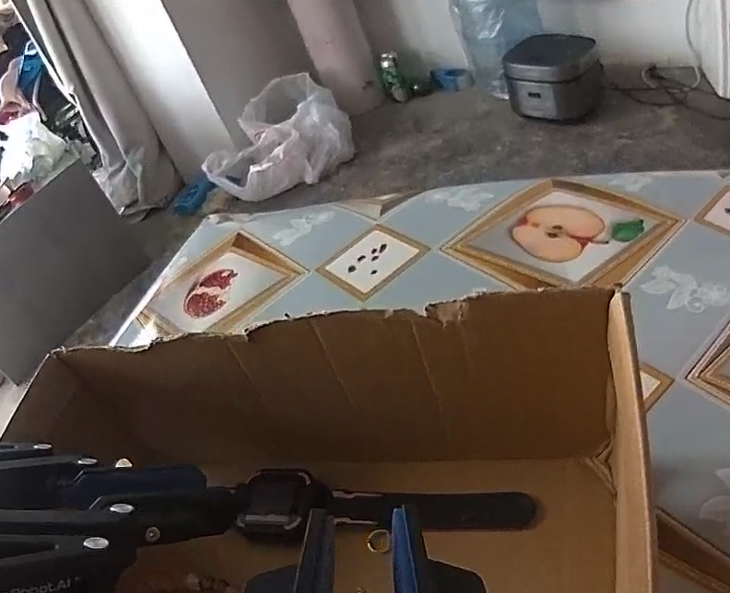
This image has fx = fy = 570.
The camera is separated from point <506, 125> by 4.9 ft.
In camera coordinates, point <359, 438> has a depth of 0.9 ft.
Point <17, 399> sits 4.3 ft from the camera.
Along the camera's viewing axis, point <71, 38> is 4.6 ft out.
In camera coordinates, point <312, 16> has a depth of 5.4 ft.
